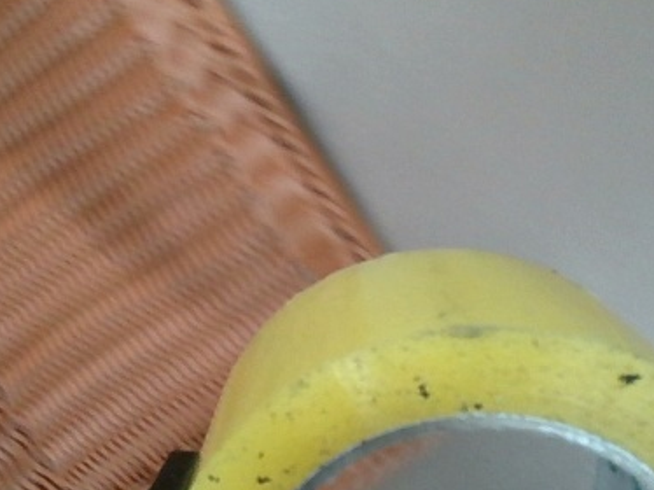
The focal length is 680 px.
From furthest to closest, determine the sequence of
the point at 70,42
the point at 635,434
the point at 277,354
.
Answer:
the point at 70,42, the point at 277,354, the point at 635,434

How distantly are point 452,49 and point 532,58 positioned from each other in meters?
0.037

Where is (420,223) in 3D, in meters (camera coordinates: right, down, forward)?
(0.045, -0.010, 0.334)

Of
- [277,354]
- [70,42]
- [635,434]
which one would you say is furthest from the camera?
[70,42]

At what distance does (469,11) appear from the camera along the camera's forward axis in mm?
321

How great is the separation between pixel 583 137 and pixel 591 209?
0.034 m

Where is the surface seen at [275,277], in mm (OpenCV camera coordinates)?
(-26, 16, 334)

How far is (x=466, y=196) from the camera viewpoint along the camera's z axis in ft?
1.090

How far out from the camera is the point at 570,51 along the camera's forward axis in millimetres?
323

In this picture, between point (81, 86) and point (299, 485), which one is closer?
point (299, 485)

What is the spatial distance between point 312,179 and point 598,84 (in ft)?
0.492

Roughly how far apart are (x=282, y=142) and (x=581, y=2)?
0.520 feet

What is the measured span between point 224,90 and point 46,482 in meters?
0.226

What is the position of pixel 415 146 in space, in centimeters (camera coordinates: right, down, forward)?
(4.2, -4.7, 32.9)

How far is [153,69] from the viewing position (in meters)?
0.322

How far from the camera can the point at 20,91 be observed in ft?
1.064

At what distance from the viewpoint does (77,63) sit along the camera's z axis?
322mm

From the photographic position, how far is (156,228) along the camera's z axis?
1.090 feet

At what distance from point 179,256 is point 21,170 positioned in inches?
3.55

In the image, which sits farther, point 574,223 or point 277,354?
point 574,223

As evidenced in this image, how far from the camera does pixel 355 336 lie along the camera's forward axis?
111mm

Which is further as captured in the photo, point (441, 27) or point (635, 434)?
point (441, 27)

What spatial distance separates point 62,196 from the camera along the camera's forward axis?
0.331 m
